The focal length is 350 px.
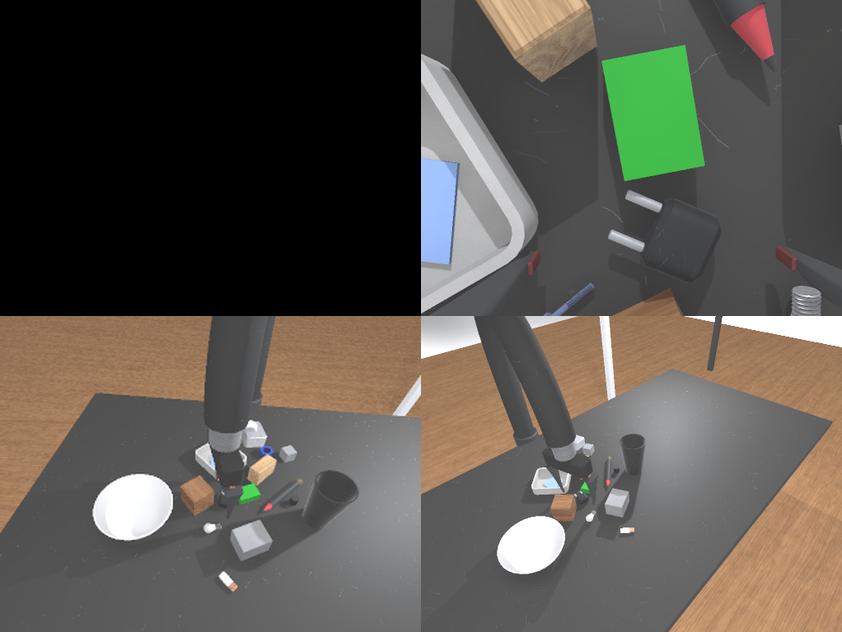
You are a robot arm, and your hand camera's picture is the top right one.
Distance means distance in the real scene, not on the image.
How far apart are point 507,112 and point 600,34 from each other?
0.05 m

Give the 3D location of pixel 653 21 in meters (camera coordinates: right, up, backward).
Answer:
(0.010, 0.060, -0.158)

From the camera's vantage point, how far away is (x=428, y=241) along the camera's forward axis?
15.2 centimetres

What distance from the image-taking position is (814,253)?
166 mm

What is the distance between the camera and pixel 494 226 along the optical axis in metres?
0.15

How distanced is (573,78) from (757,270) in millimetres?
124

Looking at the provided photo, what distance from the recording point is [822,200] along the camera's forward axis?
0.543 ft

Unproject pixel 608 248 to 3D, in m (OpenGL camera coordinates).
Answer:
(-0.011, -0.042, -0.161)

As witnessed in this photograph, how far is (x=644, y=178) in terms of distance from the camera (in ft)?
0.53

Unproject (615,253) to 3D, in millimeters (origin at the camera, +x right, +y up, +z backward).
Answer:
(-7, -45, -162)

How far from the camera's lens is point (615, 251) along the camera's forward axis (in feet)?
0.53

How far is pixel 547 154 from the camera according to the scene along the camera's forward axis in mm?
158

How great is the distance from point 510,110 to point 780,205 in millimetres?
131

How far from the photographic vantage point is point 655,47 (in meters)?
0.16

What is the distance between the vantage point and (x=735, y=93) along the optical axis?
6.36 inches
